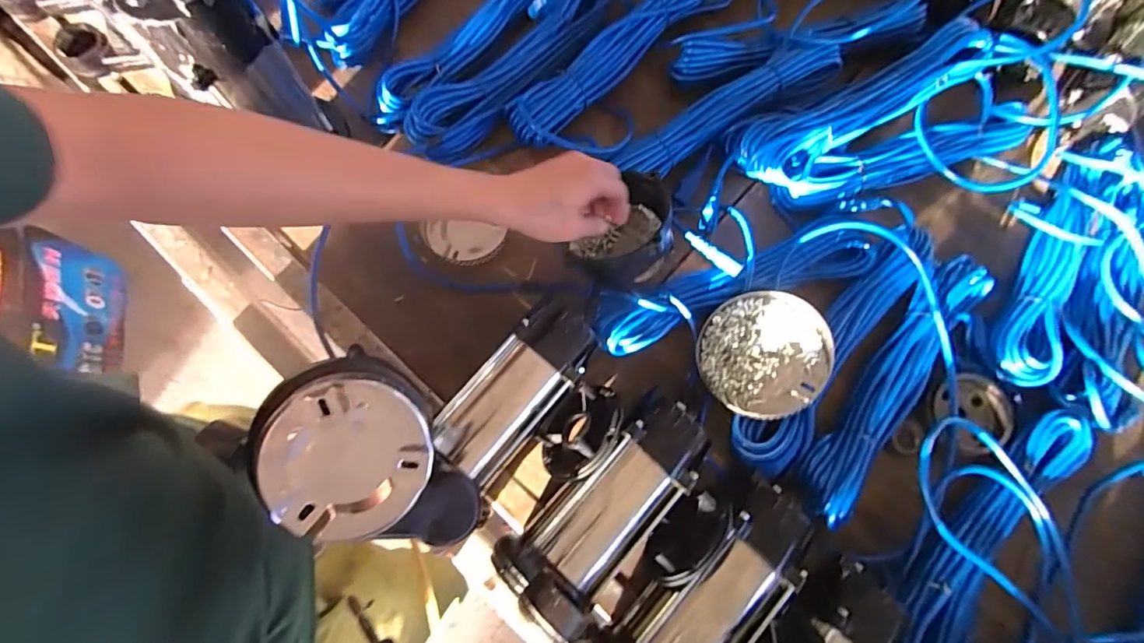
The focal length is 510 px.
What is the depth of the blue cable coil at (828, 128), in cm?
64.1
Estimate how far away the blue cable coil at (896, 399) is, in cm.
58.1
